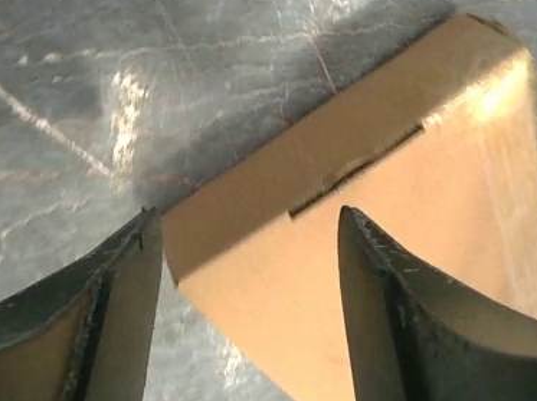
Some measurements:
**Question:** How close are the fingertips to the box near column 419, row 194, distance-wise? Measure in cm. Number only.
**Answer:** 7.1

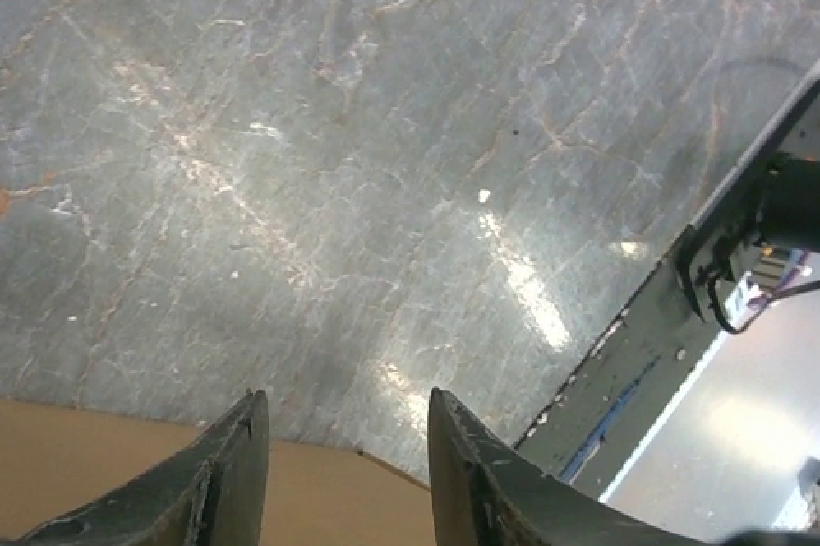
**Question:** How close are the fingertips to the metal rail near column 640, row 365, distance-wise? Measure in cm. Number only.
**Answer:** 36.3

